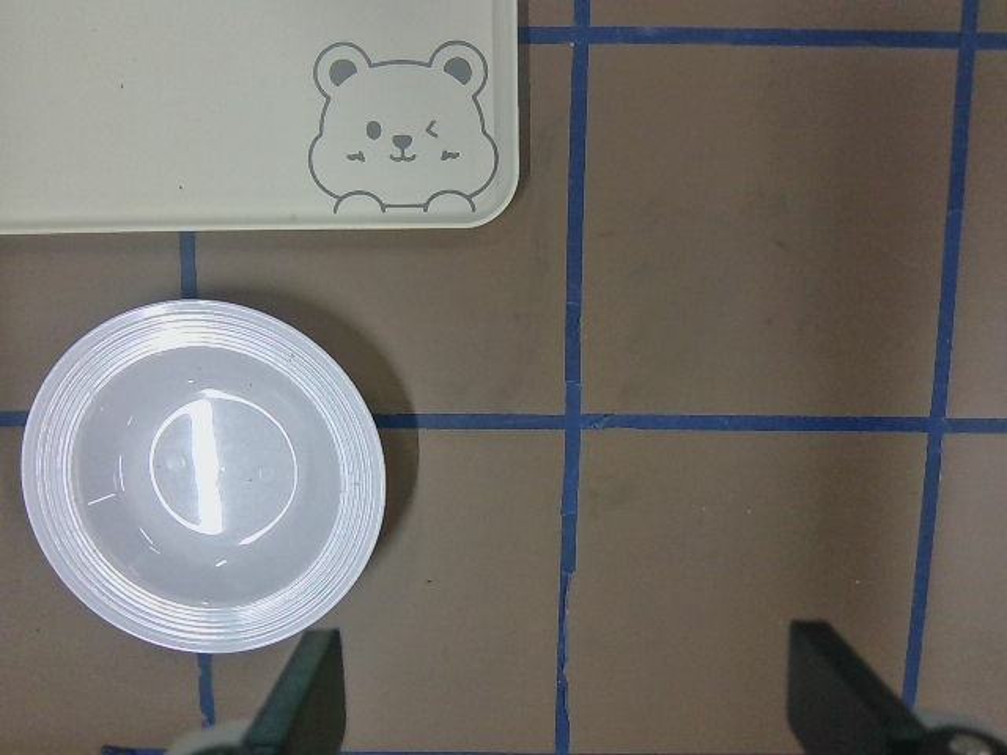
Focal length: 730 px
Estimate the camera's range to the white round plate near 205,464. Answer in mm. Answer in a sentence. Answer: The white round plate near 205,464 lies at roughly 472 mm from the camera.
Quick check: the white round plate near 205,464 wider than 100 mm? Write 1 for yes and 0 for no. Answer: 1
